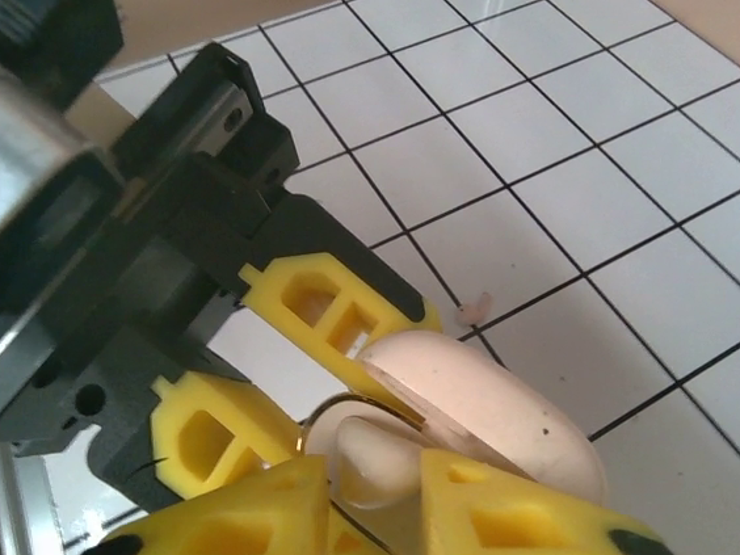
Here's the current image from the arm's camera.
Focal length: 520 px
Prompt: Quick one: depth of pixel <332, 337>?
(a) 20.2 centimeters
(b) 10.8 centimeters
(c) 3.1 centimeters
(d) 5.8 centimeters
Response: (b)

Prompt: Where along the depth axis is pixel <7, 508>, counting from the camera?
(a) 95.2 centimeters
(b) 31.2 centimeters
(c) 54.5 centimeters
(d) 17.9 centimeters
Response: (b)

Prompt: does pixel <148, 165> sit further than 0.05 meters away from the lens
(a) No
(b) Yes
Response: (b)

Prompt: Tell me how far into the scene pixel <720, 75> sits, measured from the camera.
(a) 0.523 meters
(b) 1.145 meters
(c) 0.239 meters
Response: (a)

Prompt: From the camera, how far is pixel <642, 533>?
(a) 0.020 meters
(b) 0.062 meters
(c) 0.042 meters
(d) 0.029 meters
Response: (b)

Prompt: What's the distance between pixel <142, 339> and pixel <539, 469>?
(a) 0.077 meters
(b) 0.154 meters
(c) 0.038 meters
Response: (a)

